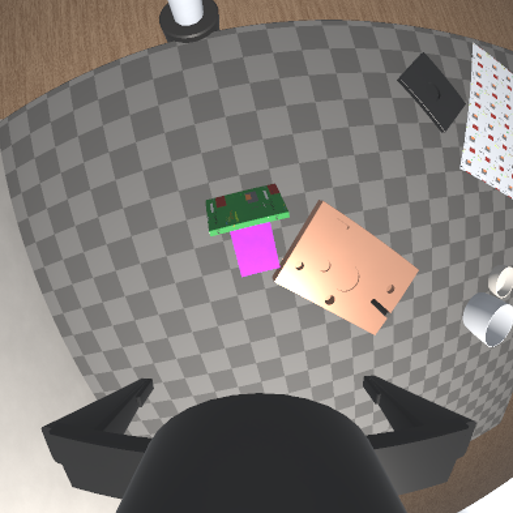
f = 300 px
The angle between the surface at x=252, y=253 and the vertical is 90°.
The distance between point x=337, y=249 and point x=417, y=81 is 33 cm.
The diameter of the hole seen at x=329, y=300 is 2 cm.
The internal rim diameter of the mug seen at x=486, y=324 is 10 cm.
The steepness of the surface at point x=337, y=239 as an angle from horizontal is 0°.
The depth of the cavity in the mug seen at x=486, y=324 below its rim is 8 cm.
